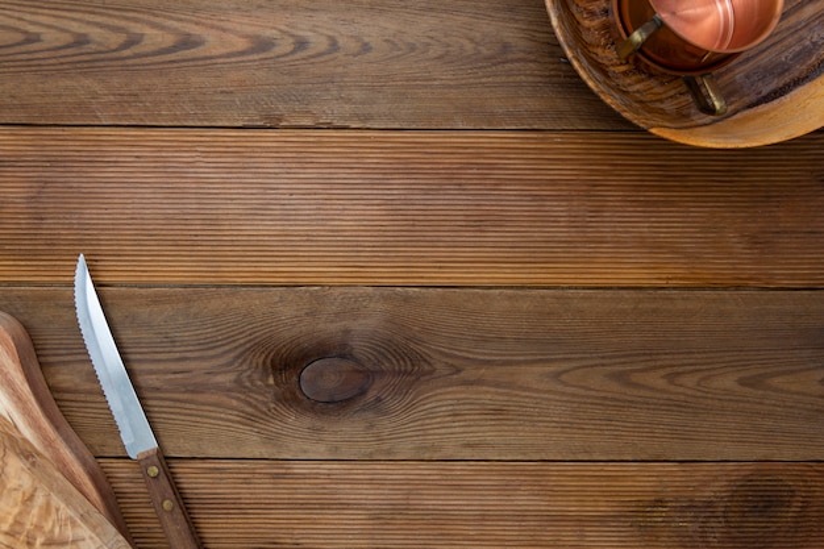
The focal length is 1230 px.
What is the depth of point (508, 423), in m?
0.719
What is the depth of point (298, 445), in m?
0.717
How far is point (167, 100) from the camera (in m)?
0.708
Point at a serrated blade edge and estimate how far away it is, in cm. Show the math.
Position in the image: (109, 365)
Endpoints: (78, 260), (141, 452)
Span in the image = sqrt((141 - 78)^2 + (452 - 260)^2) = 202 px
Real span ≈ 11.5 cm
Depth = focal length * real span / span in the image = 1230 * 11.5 / 202 = 70.0 cm
